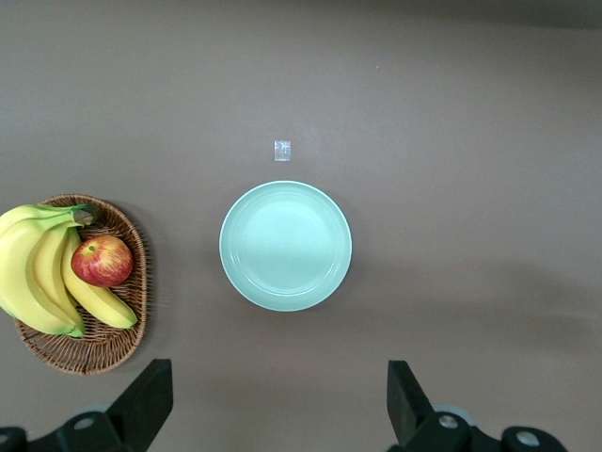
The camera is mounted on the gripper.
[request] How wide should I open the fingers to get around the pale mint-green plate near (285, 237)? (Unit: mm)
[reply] roughly 197 mm
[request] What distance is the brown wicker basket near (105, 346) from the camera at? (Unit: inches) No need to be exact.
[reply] About 23 in from the camera.
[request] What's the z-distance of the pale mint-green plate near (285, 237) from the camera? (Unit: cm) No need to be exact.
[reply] It's 56 cm away.
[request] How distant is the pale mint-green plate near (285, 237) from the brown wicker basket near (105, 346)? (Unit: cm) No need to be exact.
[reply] That's roughly 34 cm.
